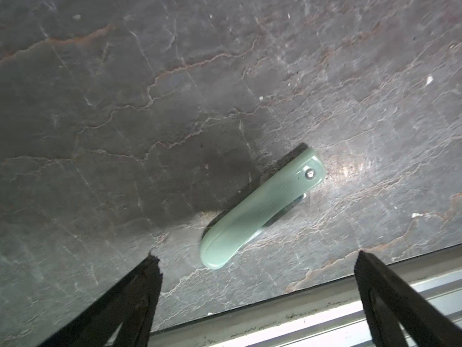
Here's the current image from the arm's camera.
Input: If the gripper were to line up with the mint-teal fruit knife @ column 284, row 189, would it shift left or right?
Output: Right
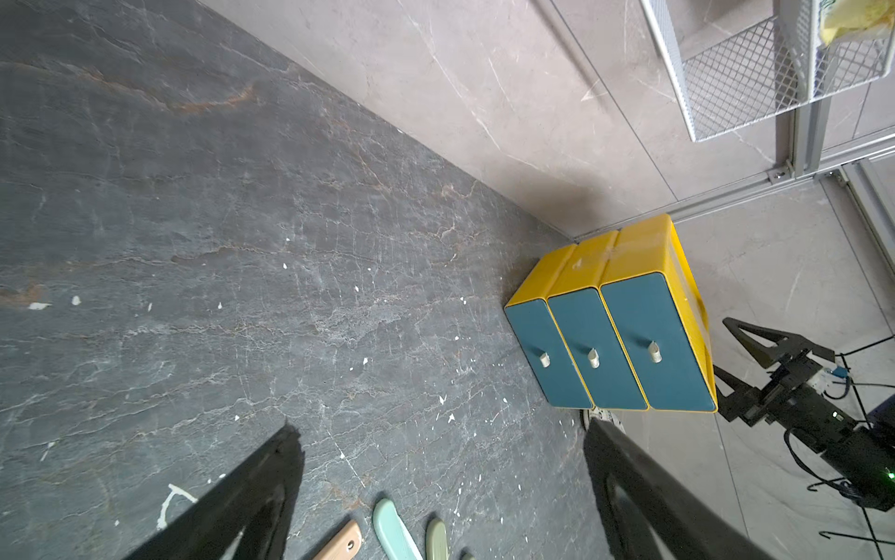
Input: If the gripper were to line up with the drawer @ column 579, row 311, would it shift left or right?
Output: Right
